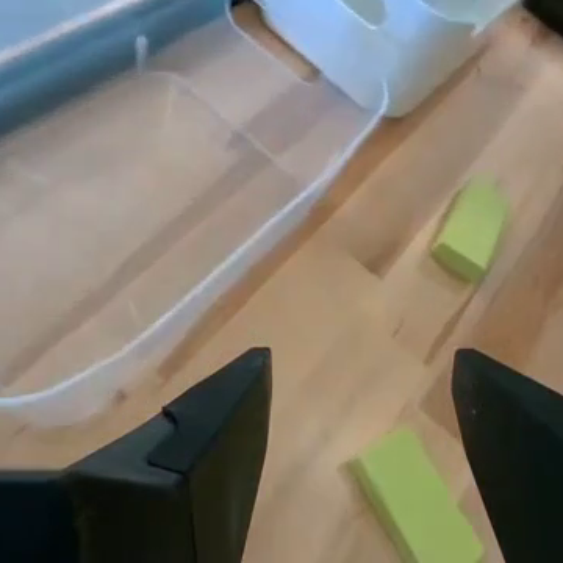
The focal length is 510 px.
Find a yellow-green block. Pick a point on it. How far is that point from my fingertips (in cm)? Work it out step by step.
Where the fingertips would meet: pixel (372, 374), depth ≈ 11.0 cm
Yellow-green block: pixel (408, 493), depth ≈ 20.9 cm
Forward = object depth - fingertip depth = 20.9 - 11.0 = 9.9 cm
Right of the fingertips ≈ 2.4 cm
Down from the fingertips ≈ 6.7 cm
Total distance = √(forward² + right² + down²) = √(9.9² + 2.4² + 6.7²) = 12.2 cm
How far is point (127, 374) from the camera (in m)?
0.207
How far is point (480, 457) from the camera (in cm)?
9.3
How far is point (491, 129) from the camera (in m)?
0.350
